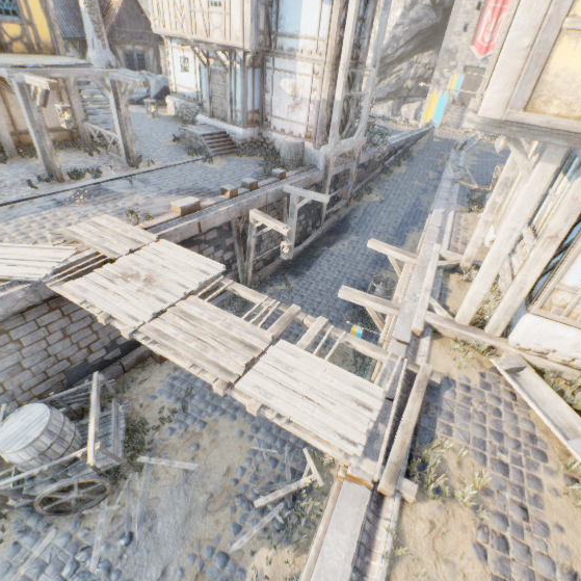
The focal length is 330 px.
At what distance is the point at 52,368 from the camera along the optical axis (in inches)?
311

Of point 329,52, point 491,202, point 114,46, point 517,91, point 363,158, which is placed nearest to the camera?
point 517,91

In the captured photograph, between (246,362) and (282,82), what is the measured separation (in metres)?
13.3

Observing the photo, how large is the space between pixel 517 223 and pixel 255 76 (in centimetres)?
1337

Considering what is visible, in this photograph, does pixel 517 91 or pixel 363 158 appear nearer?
pixel 517 91

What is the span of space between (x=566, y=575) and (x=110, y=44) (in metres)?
31.7

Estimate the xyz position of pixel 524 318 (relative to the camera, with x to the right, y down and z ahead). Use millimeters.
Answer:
(4376, 525, 6063)

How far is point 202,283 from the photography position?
23.4 ft

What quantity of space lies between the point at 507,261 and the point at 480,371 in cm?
288

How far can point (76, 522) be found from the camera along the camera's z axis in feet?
21.6

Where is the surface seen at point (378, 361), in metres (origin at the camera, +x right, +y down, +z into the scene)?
(1.65, 1.31, 6.10)

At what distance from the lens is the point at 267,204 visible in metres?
12.4

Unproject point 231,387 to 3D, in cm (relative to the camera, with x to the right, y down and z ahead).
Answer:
(-92, 151, 524)

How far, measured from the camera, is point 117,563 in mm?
6122

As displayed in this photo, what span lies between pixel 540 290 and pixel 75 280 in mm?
8845

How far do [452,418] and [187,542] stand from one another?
5.47 meters

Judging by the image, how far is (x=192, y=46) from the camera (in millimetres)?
14104

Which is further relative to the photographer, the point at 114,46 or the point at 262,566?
the point at 114,46

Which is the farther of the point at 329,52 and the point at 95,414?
the point at 329,52

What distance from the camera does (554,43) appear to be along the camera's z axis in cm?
373

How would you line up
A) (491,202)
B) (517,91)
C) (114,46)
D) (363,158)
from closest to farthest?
(517,91) < (491,202) < (363,158) < (114,46)

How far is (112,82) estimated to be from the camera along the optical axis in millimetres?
11550

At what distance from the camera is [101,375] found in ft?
22.9
